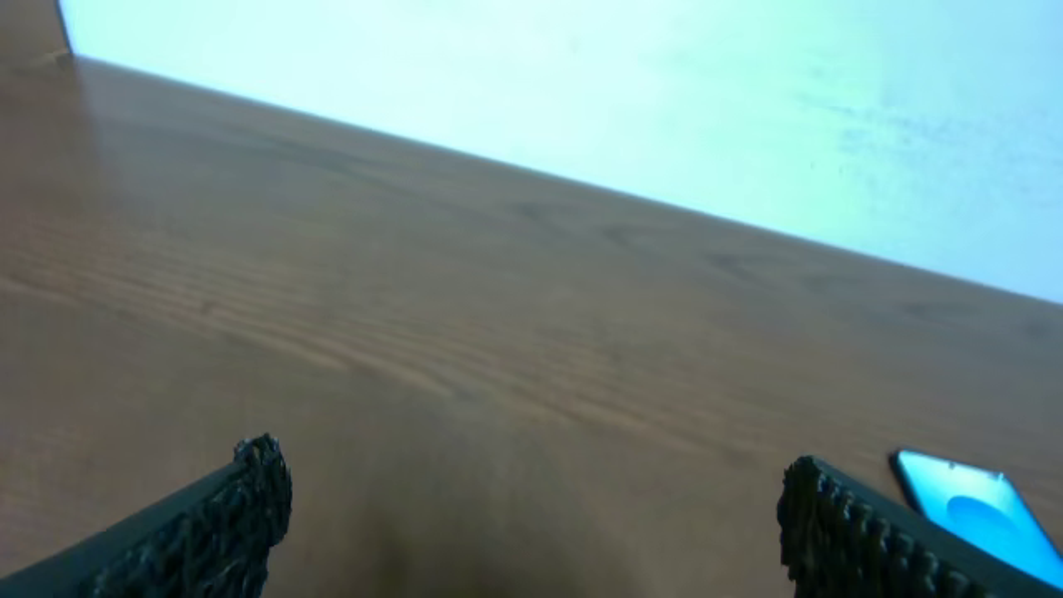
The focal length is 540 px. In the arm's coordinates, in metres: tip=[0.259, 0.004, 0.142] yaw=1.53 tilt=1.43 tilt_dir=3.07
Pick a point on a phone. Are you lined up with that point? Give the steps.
Phone: pixel (965, 497)
Where the gripper would land if it went straight down: below the image
Gap right in the image ≈ 0.292 m
Gap up in the image ≈ 0.138 m
Image right, in the arm's axes = (cos(yaw), sin(yaw)) = (cos(1.53), sin(1.53)) = (0.041, 0.999)
Image up, in the arm's axes = (-sin(yaw), cos(yaw)) = (-0.999, 0.041)
Move = gap right × image right + gap up × image up = 0.292 × (0.041, 0.999) + 0.138 × (-0.999, 0.041) = (-0.126, 0.297) m
Target = tip + move = (0.259, 0.004) + (-0.126, 0.297) = (0.133, 0.301) m
Distance to move = √((-0.126)² + 0.297²) = 0.323 m
Lined up (within 0.02 m)? 0.323 ≥ 0.02, so no
